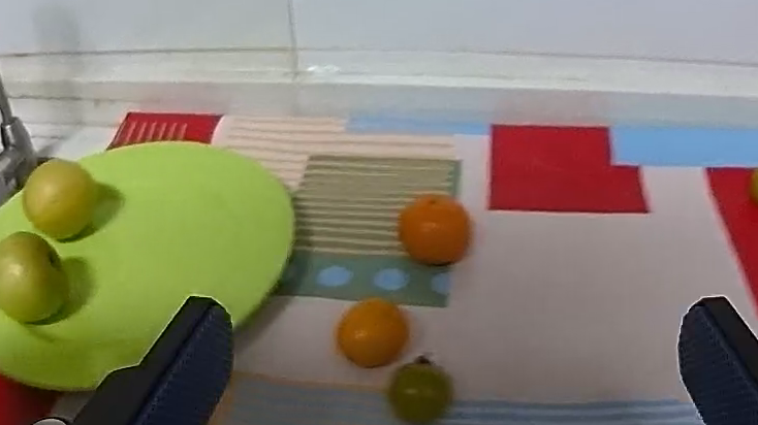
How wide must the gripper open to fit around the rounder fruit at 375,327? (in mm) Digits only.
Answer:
33
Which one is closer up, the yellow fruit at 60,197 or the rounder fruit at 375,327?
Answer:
rounder fruit
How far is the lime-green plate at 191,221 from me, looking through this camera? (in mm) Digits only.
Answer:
369
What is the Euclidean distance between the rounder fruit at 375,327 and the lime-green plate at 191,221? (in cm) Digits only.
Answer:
15.9
